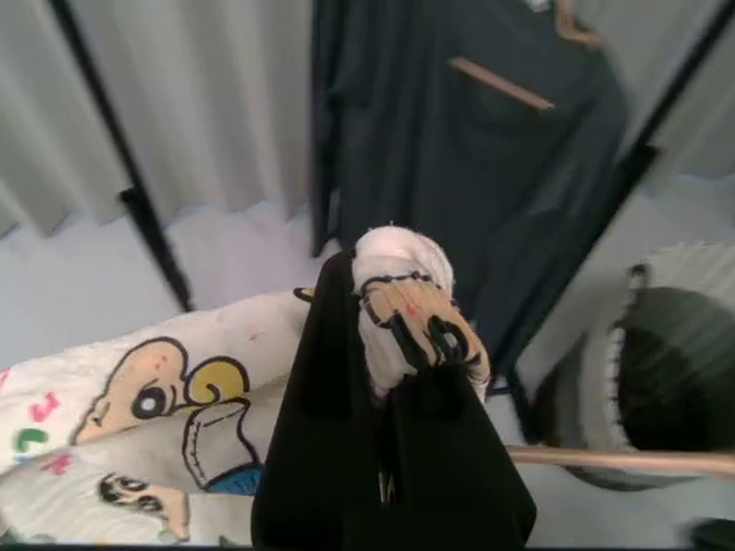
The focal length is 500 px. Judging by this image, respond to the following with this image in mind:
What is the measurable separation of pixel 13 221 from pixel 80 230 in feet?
0.68

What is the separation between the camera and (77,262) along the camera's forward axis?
142.9 centimetres

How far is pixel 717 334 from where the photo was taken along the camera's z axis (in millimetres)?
1150

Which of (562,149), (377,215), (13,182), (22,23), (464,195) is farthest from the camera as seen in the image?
(13,182)

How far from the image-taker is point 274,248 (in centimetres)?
151.9

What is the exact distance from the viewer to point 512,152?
0.56 metres

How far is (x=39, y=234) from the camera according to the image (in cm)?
145.8

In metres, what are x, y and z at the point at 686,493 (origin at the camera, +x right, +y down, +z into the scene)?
(0.721, 0.497, 1.192)

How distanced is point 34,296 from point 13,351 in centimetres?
17.7

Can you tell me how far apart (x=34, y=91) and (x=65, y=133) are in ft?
0.45

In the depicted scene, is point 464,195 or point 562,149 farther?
point 464,195

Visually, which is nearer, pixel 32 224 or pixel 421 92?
pixel 421 92

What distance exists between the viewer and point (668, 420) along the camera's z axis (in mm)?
1188

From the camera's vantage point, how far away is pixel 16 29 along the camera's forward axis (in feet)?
3.34

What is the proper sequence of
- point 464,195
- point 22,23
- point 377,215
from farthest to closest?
1. point 22,23
2. point 377,215
3. point 464,195

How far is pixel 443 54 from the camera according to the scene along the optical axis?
55.1cm

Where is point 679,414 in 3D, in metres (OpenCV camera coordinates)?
(0.702, 0.315, 1.189)

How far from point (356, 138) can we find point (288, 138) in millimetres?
661

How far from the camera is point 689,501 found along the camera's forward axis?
1.19 metres

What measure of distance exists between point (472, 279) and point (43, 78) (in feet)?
3.66

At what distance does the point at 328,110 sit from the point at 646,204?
1389 millimetres

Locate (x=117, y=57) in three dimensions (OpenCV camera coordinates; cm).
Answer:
(-59.5, -52.1, 112.4)

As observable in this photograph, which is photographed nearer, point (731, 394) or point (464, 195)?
point (464, 195)
